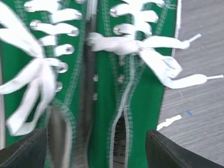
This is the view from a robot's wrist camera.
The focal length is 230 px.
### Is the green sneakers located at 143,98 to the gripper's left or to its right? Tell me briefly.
Right for the green sneakers located at 143,98.

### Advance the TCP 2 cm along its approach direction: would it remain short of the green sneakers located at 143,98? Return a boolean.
True

